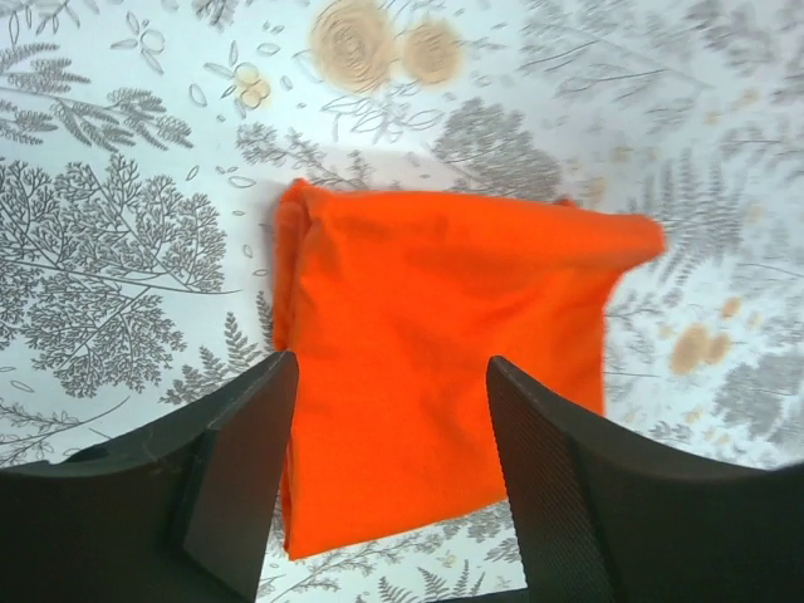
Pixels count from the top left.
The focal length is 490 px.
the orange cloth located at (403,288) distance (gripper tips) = 9.7 cm
